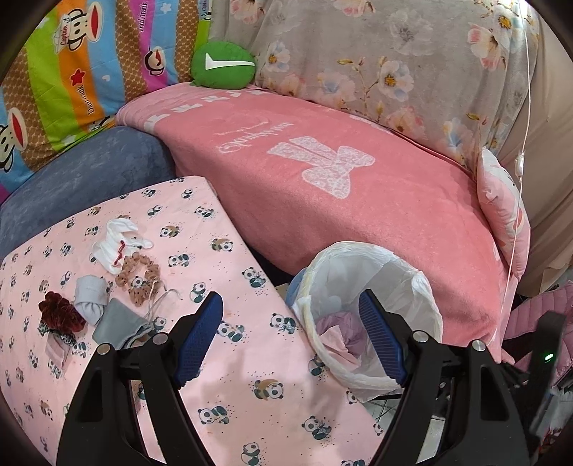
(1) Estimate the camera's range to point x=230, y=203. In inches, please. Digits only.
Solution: 20.8
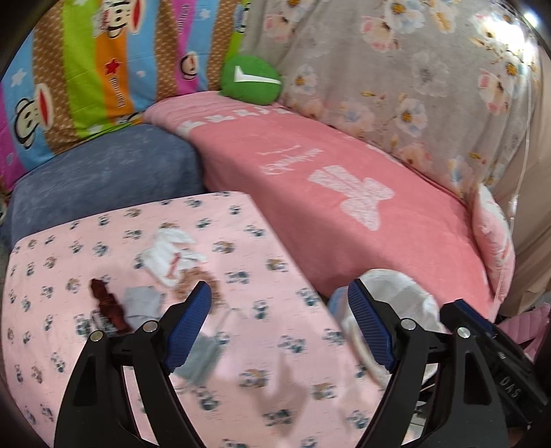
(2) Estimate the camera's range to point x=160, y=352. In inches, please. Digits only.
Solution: 2.5
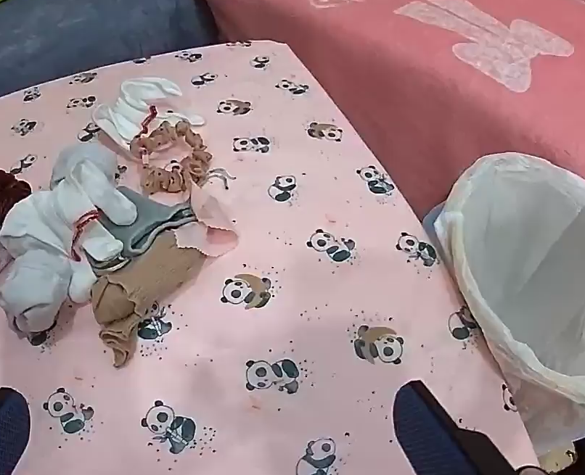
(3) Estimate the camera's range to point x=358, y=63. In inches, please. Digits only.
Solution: 21.5
